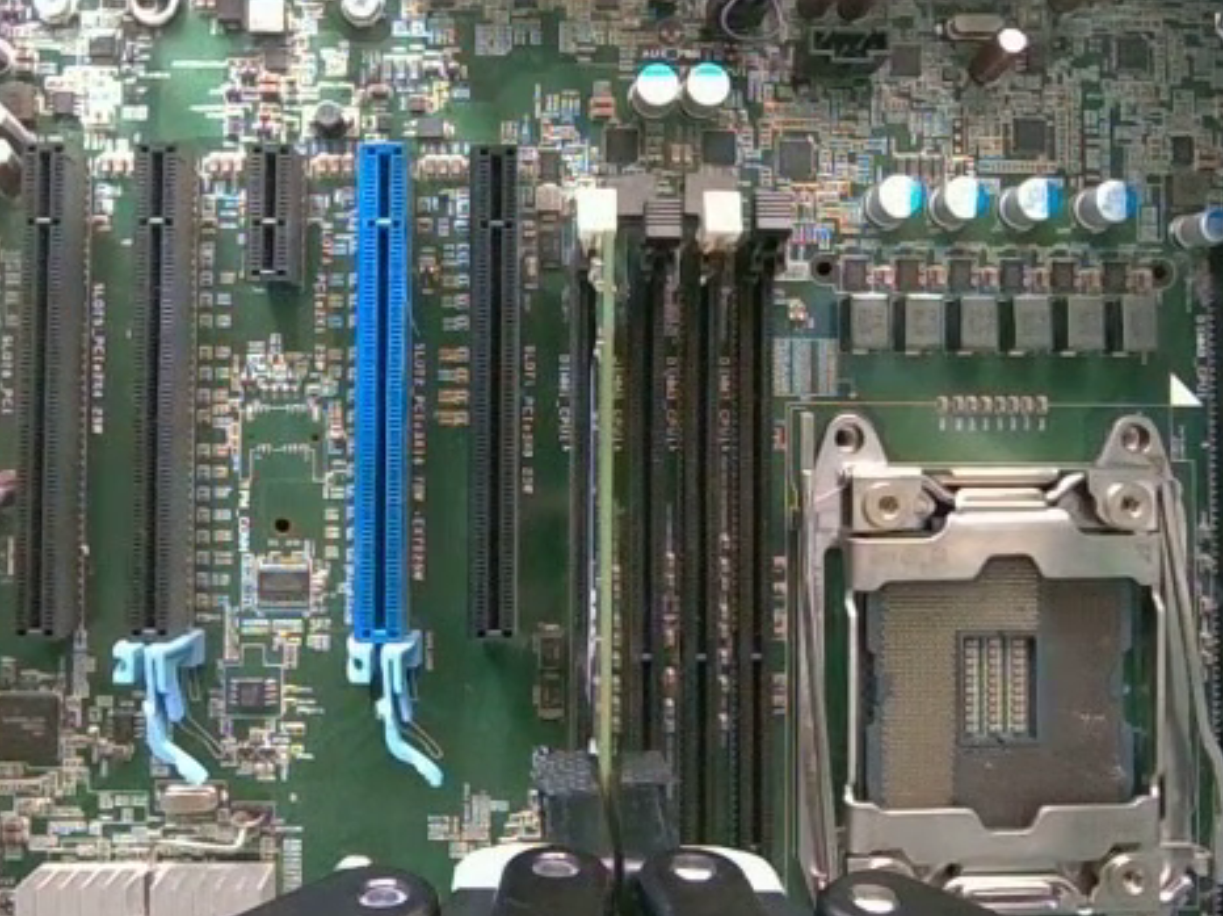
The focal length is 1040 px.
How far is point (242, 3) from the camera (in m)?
0.201
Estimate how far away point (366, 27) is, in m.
0.201
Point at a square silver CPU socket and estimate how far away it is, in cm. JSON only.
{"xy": [1016, 662], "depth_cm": 19.8}
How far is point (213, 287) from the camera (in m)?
0.199
